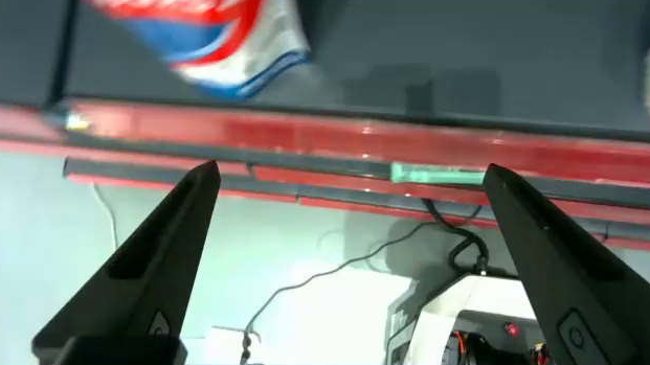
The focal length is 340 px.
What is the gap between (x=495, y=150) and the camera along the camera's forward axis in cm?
22.9

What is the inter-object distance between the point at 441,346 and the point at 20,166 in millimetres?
1659

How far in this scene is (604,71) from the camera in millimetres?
216

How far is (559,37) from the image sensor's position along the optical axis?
8.81 inches

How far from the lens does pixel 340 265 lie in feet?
3.74

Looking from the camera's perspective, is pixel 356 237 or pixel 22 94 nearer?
pixel 22 94

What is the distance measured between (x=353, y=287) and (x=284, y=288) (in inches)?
9.21

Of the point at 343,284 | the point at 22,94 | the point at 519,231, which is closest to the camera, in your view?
the point at 519,231

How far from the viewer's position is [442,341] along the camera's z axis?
0.94 metres

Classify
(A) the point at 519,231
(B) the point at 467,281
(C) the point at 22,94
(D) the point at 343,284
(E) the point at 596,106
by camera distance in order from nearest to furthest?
1. (A) the point at 519,231
2. (E) the point at 596,106
3. (C) the point at 22,94
4. (B) the point at 467,281
5. (D) the point at 343,284

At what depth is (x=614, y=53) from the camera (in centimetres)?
21.6

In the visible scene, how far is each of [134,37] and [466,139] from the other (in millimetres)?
274

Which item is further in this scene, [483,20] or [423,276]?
[423,276]

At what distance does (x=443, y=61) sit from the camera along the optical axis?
236mm

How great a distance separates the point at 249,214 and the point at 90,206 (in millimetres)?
621

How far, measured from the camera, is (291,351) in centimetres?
117.4

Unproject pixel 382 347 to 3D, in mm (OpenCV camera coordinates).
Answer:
(194, 559, 1146)

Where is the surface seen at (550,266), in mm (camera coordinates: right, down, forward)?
(59, 22, 89)

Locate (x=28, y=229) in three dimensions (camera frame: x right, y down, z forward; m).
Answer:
(-1.134, 0.181, 1.311)

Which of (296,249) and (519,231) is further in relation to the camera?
(296,249)

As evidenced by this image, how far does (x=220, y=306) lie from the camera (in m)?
1.20

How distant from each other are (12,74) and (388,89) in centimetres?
32.2

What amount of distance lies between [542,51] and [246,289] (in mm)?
1133
